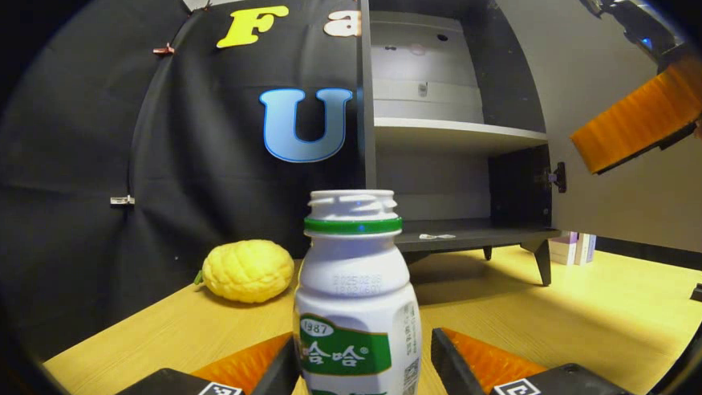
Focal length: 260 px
Q: Tell which is farther away: point (197,46) or the white bottle at (355,327). Tell me briefly.
A: I'd go with point (197,46).
Q: From where this photo was taken, how far away is point (427,91)? Tell me briefly.
A: Looks like 26.3 in.
Q: Checking: how far is the white bottle at (355,327) from point (476,360)? Tell me briefly.
A: The distance is about 2.6 in.
